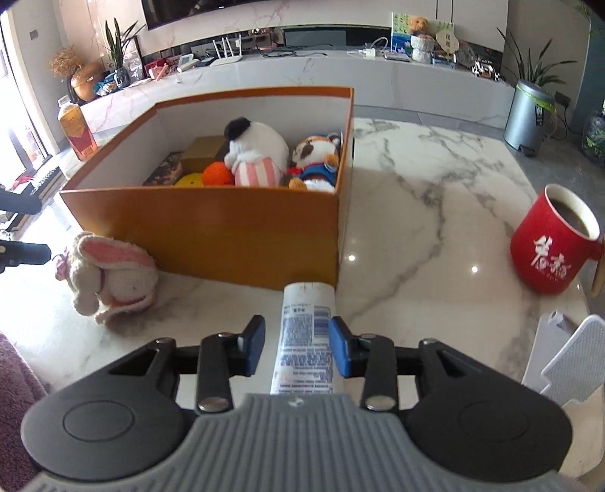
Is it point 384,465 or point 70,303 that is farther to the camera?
point 70,303

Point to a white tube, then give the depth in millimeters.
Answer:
(304, 337), 190 millimeters

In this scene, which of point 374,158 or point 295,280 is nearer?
point 295,280

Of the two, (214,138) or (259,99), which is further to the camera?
(214,138)

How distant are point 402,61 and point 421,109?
312 mm

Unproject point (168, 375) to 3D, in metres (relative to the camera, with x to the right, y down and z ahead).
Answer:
(-0.037, 0.034, 0.070)

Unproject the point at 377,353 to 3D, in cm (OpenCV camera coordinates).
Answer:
(2.4, 3.0, 8.1)

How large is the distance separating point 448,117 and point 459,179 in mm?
1412

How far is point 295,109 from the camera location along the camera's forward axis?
325mm

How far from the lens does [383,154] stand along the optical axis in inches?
15.67

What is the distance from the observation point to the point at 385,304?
243 mm

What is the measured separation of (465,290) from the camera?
24.2 centimetres

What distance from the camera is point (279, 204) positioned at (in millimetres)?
177

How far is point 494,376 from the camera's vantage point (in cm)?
5.8

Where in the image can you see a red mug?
(552, 246)

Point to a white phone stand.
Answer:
(567, 363)

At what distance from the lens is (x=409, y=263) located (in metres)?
0.269

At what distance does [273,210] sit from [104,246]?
0.179 meters

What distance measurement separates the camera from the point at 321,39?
4.733 ft

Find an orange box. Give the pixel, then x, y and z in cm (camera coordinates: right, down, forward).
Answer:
(212, 231), at (-6.6, -1.9, 21.1)

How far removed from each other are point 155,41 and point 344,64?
1420 millimetres
